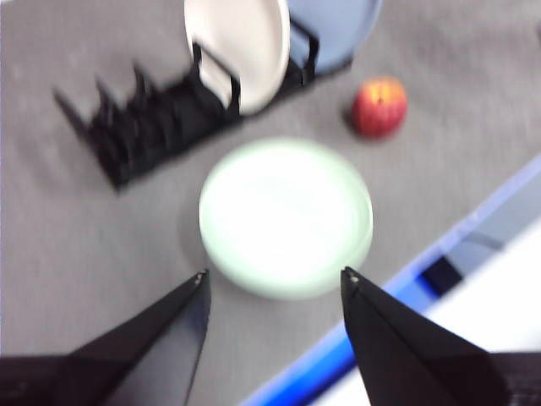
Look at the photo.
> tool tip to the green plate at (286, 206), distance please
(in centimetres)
33.2 cm, roughly.
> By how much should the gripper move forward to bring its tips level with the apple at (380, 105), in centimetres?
I'd say 39.3 cm.
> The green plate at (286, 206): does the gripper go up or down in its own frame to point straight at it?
Go down.
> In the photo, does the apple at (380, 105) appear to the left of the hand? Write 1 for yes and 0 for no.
0
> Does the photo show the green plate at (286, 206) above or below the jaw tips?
The green plate at (286, 206) appears above the jaw tips in the photo.
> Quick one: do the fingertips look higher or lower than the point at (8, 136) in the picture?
The fingertips are lower in the picture.
